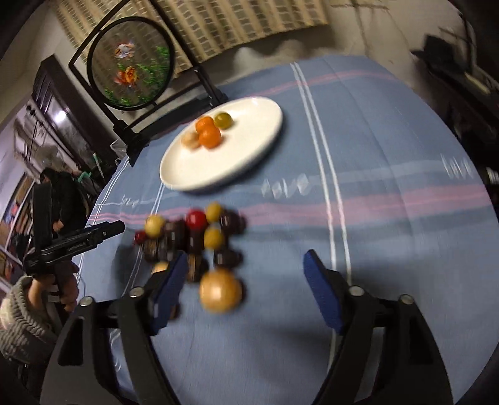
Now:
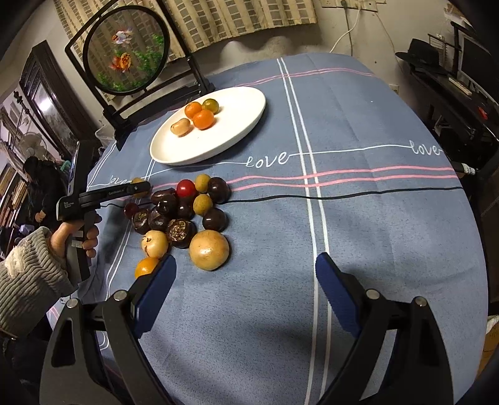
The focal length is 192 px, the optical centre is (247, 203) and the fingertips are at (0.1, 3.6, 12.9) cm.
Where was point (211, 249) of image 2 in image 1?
[222, 293]
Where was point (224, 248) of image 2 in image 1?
[236, 293]
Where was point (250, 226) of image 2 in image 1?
[266, 264]
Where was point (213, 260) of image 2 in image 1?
[224, 306]
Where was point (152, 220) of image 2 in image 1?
[161, 252]
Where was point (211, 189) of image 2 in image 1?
[222, 222]
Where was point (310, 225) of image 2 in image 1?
[331, 265]
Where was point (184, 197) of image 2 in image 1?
[194, 230]
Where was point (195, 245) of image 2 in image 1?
[205, 287]
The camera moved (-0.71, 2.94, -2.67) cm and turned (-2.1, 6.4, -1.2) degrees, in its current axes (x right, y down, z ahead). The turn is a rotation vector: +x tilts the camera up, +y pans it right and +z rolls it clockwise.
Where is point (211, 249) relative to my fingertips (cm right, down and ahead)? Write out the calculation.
Same point in image 1: (222, 293)
Lens distortion: too large to triangulate
Depth: about 19.5 cm
Right of the camera: about -3.8 cm
Down from the camera: about 4.8 cm
From the fingertips = (right, down, depth) - fingertips = (-3.8, 4.8, 19.5) - (0.1, 3.6, 12.9) = (-3.9, 1.2, 6.6) cm
Between the fingers? no
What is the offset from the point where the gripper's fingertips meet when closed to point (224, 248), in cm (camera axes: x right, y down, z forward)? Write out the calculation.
Same point in image 1: (236, 293)
Lens distortion: too large to triangulate
Depth: about 19.9 cm
Right of the camera: about -2.5 cm
Down from the camera: about 4.8 cm
From the fingertips = (right, down, depth) - fingertips = (-2.5, 4.8, 19.9) - (0.1, 3.6, 12.9) = (-2.6, 1.2, 7.0) cm
Between the fingers? no
